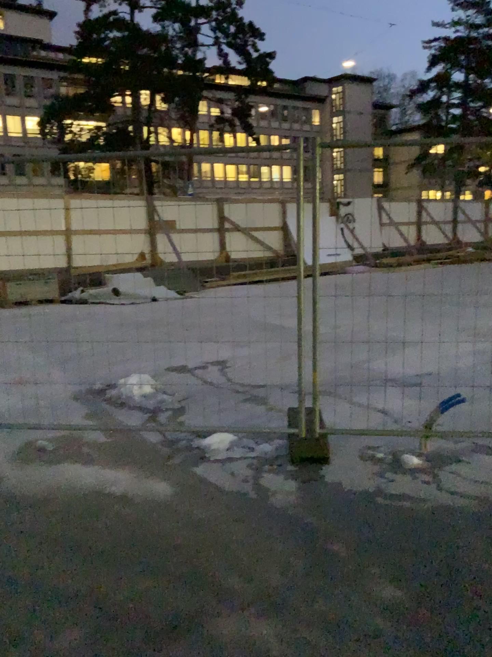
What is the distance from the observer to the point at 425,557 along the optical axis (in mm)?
2436

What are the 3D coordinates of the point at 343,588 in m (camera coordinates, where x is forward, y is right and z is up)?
(2.25, 0.41, -1.10)

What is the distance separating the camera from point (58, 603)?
2.21m

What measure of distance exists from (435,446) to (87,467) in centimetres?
224

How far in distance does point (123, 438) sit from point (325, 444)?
55.7 inches

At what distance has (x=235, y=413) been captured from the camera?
420 centimetres

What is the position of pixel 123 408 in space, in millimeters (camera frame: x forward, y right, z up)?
(4391, -987, -701)

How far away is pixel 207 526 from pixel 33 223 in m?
2.25

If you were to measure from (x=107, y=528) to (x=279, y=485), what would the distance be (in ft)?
3.22

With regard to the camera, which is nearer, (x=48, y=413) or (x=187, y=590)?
(x=187, y=590)

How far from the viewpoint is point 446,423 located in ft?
12.6

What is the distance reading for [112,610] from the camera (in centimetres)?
216

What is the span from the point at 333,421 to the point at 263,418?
524 millimetres

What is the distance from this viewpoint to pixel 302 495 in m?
3.01

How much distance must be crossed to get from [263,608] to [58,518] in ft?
4.10

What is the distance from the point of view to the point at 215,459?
3480mm

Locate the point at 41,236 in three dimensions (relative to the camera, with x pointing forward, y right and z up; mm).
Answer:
(3615, -1359, 567)

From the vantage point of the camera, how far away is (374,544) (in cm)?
254

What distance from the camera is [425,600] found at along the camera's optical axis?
2.17 meters
